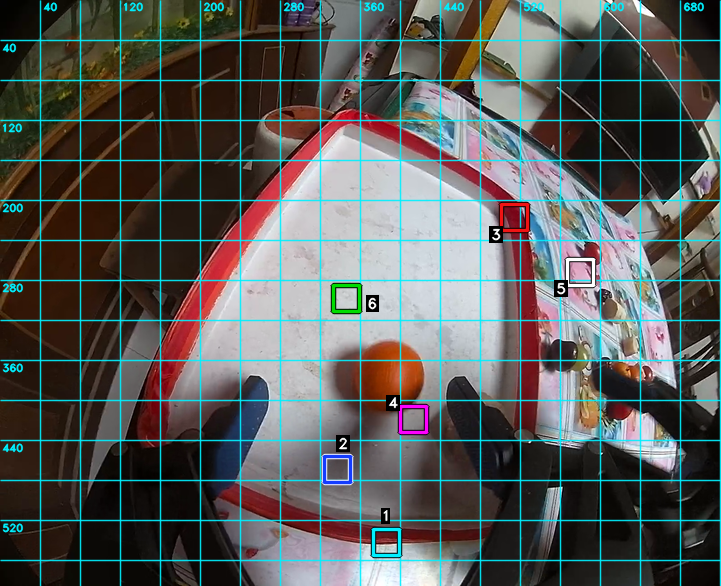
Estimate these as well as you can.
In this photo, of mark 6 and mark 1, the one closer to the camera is mark 1.
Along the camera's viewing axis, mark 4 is 14.6 centimetres out.
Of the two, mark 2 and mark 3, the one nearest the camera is mark 2.
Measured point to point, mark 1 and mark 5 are 37.1 centimetres apart.
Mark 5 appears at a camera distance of 27.9 centimetres.
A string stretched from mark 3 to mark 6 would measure 20.5 centimetres.
